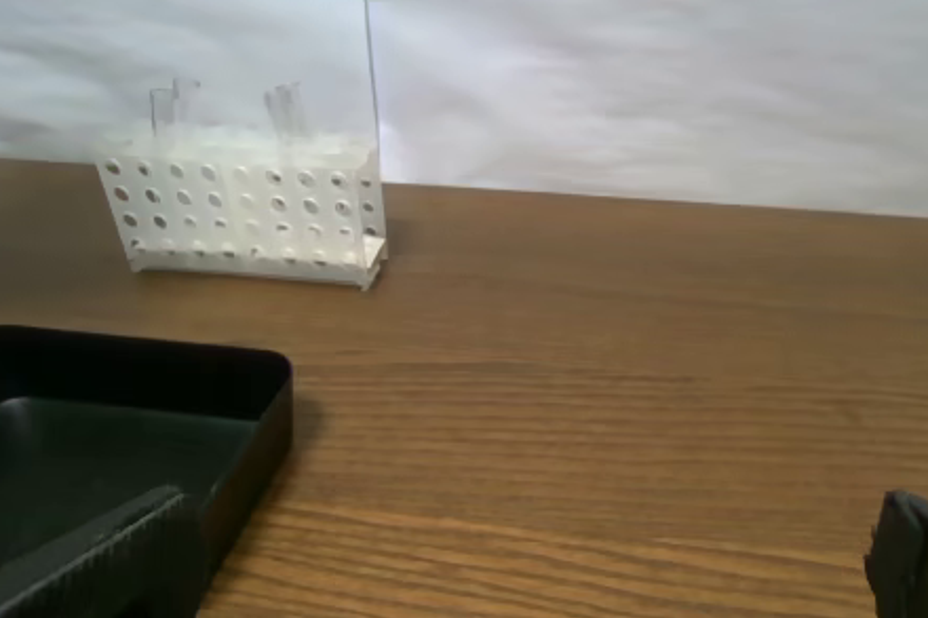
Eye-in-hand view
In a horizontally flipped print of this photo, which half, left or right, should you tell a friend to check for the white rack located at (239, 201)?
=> Right.
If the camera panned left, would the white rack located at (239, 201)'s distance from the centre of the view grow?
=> No.
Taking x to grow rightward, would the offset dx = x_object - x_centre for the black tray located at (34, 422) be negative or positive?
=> Negative.
